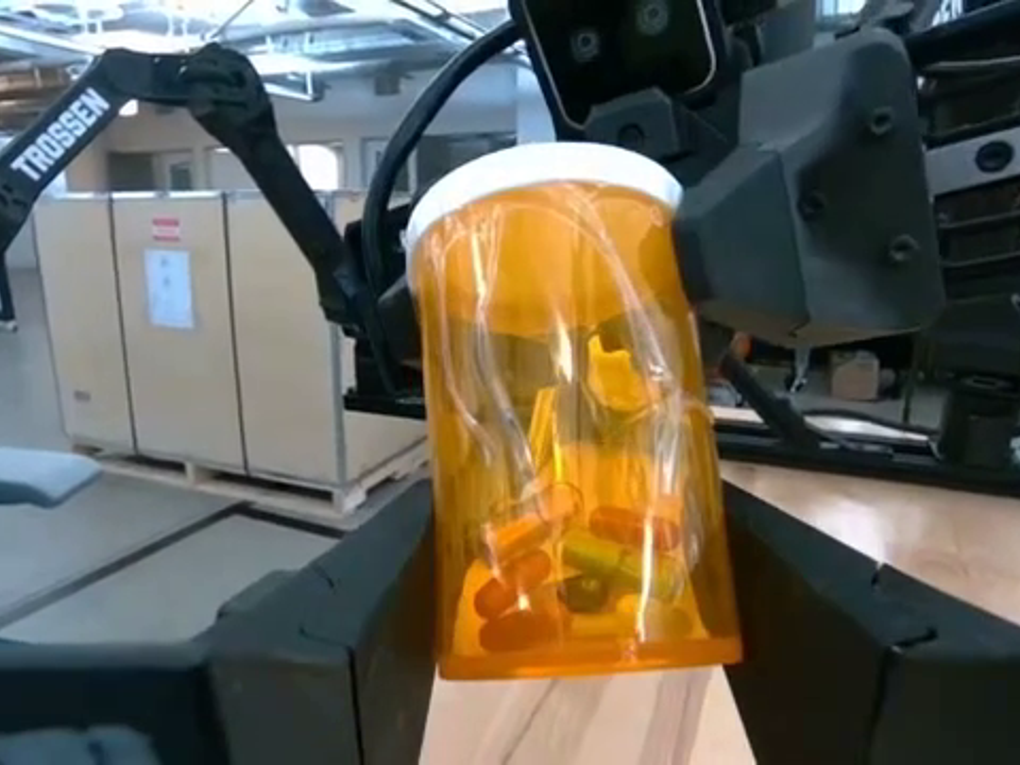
longest dimension the bottle at x=576, y=426
Options: 6.8 cm | 3.8 cm | 1.2 cm | 2.1 cm
=> 6.8 cm
Width across the bottle at x=576, y=426, please.
Options: 1.8 cm | 3.7 cm | 7.8 cm
=> 3.7 cm
So how far away from us is the bottle at x=576, y=426 in this picture?
Options: 14.5 cm | 8.6 cm | 5.1 cm
=> 8.6 cm
